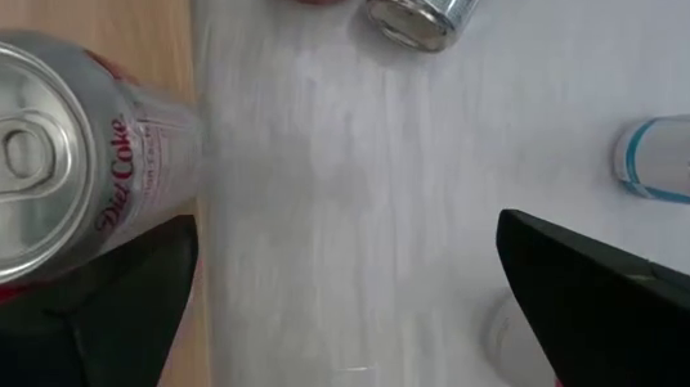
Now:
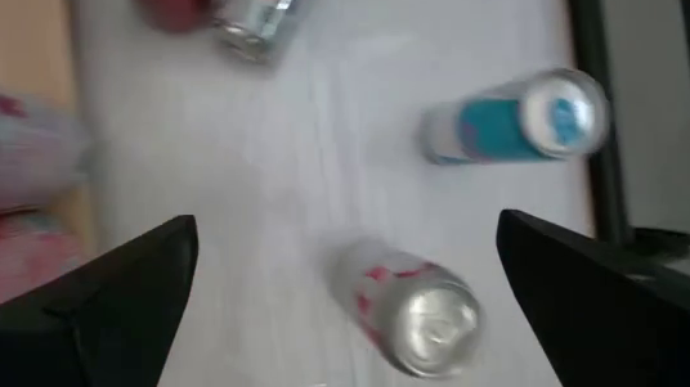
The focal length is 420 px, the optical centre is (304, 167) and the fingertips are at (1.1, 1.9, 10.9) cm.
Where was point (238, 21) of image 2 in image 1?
out of view
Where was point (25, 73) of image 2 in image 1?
[136, 48]
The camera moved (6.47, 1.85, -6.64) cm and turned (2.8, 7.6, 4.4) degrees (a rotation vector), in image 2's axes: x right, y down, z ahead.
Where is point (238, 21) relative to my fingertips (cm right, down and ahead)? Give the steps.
Same point in image 1: out of view, so can't triangulate
Depth by eye ≈ 28.5 cm
Right of the camera = (x - centre x) · depth / focal length = (238 - 304) · 28.5 / 420 = -4.5 cm
Down from the camera = (y - centre y) · depth / focal length = (21 - 167) · 28.5 / 420 = -9.9 cm
Offset = (right, down, depth) - fingertips = (-4.5, -9.9, 28.5) - (1.1, 1.9, 10.9) = (-5.6, -11.8, 17.6) cm
Between the fingers? no
